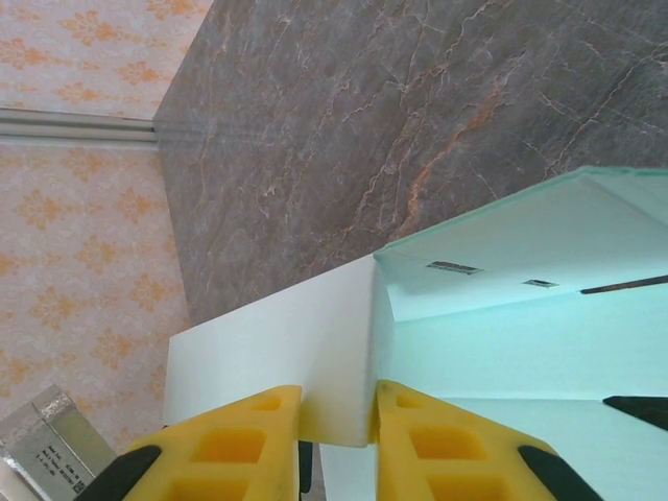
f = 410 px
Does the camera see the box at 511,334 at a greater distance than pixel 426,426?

Yep.

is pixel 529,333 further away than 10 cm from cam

Yep.

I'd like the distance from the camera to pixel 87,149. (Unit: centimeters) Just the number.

62

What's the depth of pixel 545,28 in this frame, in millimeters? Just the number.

176

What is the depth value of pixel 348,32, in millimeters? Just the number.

270

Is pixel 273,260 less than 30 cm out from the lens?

Nope.

